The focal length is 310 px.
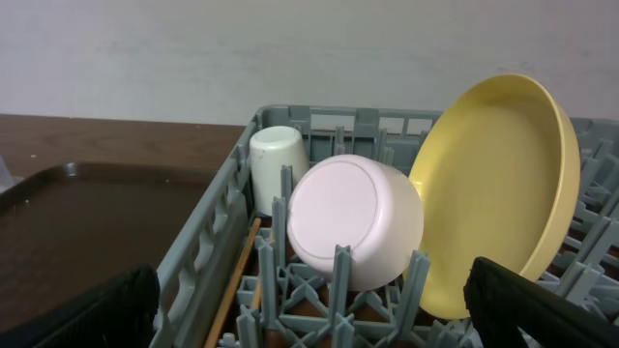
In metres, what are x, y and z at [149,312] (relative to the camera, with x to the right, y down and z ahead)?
(-0.046, 0.041, 0.092)

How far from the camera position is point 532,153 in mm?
211

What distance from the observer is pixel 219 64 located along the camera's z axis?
0.57m

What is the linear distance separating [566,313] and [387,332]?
207 mm

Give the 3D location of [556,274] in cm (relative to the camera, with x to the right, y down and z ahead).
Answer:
(25.3, 10.3, 31.4)

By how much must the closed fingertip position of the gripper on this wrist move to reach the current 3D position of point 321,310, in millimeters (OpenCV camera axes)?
(13, 80, 165)

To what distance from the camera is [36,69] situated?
612mm

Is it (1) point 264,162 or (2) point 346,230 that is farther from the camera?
(1) point 264,162

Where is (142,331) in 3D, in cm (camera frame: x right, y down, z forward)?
(-4.7, 4.5, 8.8)

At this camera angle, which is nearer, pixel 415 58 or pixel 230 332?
pixel 230 332

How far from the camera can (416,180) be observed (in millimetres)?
328

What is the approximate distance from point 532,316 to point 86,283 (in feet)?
1.14

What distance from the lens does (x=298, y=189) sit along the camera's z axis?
27.7 cm

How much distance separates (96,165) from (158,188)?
0.12 m

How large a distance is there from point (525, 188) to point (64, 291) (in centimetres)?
38.9

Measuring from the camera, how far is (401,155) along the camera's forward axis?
1.476ft

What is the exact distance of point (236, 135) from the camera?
0.58 meters

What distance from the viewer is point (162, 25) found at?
1.797 ft

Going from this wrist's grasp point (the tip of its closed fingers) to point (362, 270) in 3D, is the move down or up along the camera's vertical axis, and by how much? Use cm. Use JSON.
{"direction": "down", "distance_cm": 3.7}

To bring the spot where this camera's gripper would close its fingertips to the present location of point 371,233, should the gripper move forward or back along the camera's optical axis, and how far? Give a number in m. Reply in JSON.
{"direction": "forward", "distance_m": 0.129}

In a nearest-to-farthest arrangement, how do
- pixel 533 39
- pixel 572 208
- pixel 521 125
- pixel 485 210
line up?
pixel 572 208 < pixel 521 125 < pixel 485 210 < pixel 533 39

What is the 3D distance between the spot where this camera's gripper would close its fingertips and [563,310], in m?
0.06

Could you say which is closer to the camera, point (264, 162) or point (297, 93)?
point (264, 162)

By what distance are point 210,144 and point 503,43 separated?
51.9 cm

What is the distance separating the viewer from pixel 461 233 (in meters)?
0.27

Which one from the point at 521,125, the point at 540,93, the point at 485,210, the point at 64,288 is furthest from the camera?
the point at 64,288
